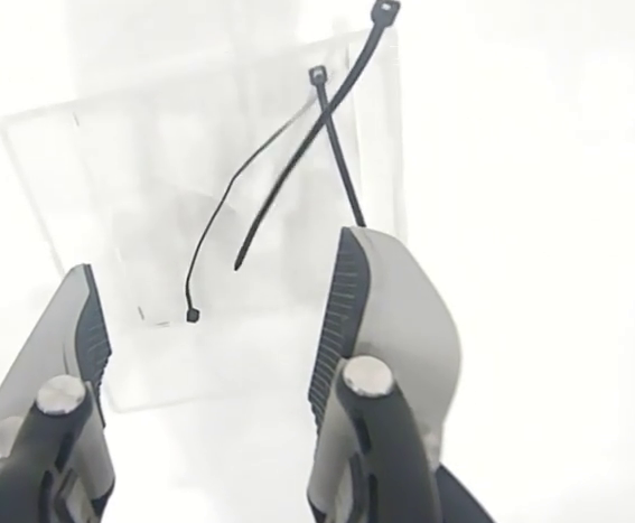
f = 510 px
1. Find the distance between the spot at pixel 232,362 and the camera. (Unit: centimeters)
19.7 cm
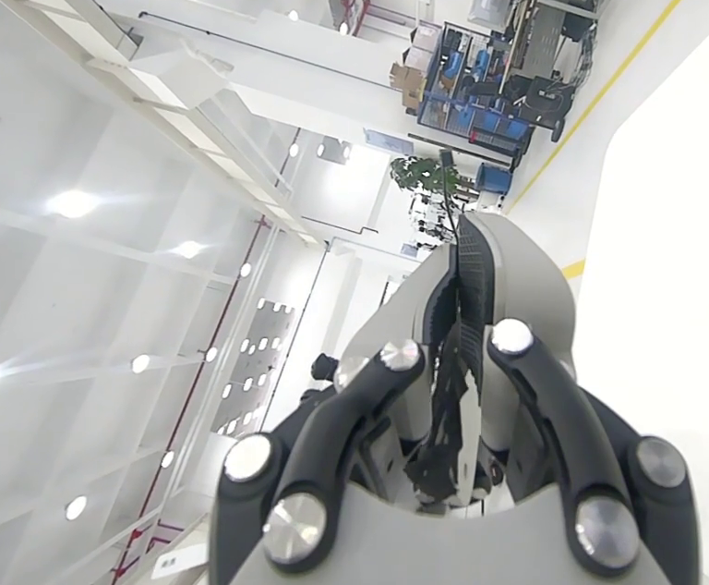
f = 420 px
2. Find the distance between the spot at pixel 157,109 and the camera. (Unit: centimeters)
558.8 cm
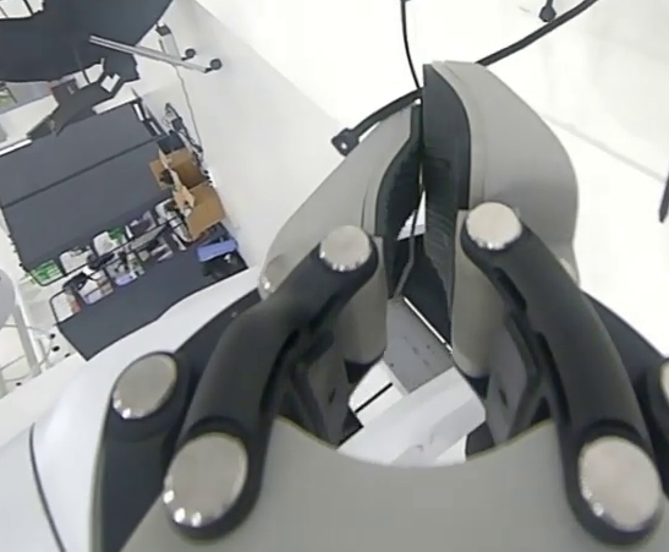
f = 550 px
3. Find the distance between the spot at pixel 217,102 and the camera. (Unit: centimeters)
336.9 cm
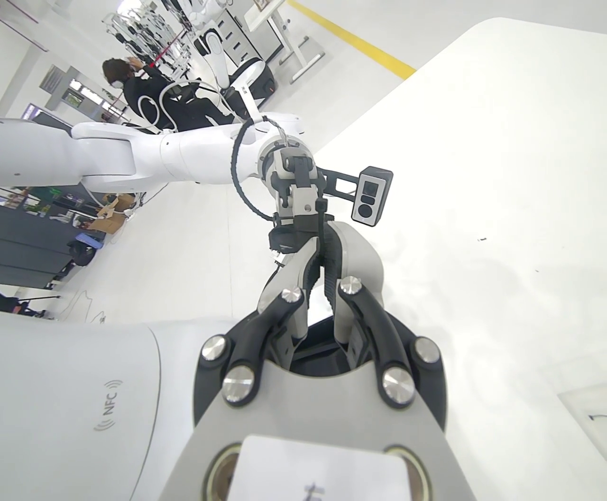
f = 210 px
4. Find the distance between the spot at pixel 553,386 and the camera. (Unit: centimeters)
25.5 cm
